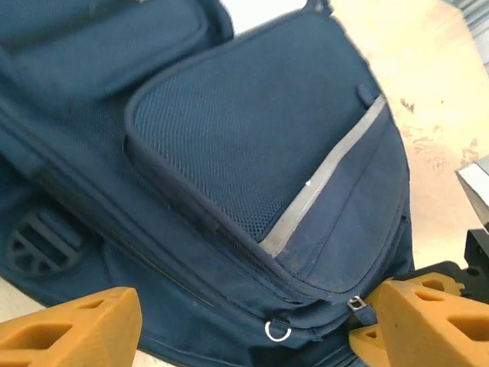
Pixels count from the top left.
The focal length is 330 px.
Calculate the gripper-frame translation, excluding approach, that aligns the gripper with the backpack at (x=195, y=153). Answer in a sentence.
The in-plane displacement between the gripper axis and the backpack at (x=195, y=153) amounts to 1.2 inches left and 0.7 inches up.
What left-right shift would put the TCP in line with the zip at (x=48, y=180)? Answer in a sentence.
The arm's lateral step to align the jaws with the zip at (x=48, y=180) is 3.7 inches left.
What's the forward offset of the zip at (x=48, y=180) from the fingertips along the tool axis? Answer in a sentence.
The zip at (x=48, y=180) lies ahead of the gripper tips, along the gripper axis, by 2.4 inches.
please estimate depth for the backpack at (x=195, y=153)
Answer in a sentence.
The depth at the backpack at (x=195, y=153) is 5.9 inches.
